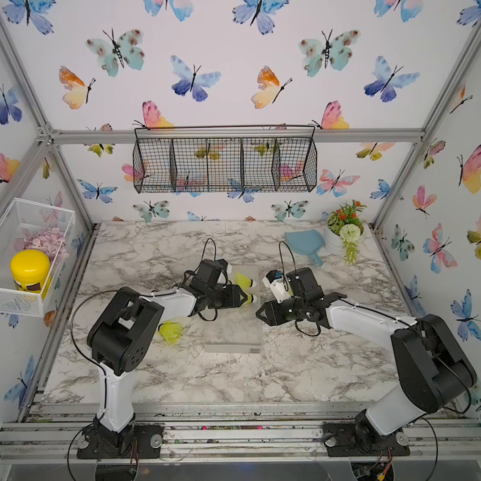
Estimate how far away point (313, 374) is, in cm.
86.6
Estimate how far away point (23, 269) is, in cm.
64.2
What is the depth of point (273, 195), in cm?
116.4
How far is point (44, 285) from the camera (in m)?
0.640
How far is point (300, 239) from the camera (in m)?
1.181
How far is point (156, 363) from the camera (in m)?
0.883
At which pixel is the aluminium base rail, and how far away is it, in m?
(246, 431), 0.779 m
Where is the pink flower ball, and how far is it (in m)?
(52, 241), 0.705 m
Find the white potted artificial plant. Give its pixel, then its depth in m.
(345, 226), 1.021 m
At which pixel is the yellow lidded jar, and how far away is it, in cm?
(30, 269), 64.1 cm
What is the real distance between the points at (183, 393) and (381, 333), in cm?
54.7
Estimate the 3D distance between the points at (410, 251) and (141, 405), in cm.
101.5
